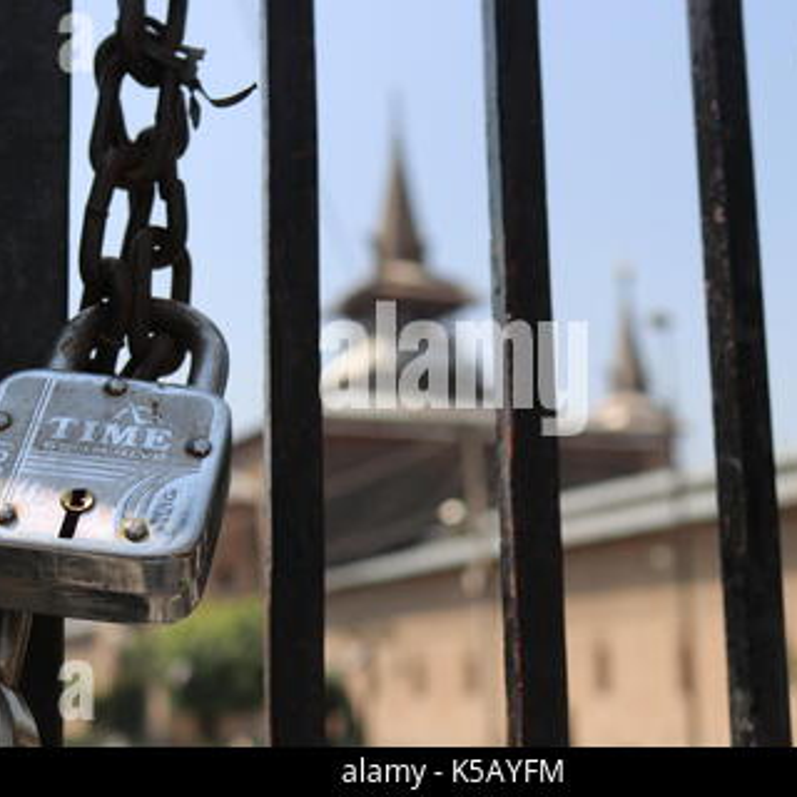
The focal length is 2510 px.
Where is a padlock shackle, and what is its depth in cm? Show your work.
Pixel: (163, 322)
Edge pixels: (61, 334), (225, 347)
Size in the image = sqrt((225 - 61)**2 + (347 - 334)**2) = 165 px
Actual size ~ 4.2 cm
Distance = focal length * actual size / size in the image = 2510 * 4.2 / 165 = 63.9 cm
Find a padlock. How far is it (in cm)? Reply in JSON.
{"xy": [95, 484], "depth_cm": 58.0}
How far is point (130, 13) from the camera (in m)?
0.634
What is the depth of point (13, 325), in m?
0.639
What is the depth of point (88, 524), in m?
0.569
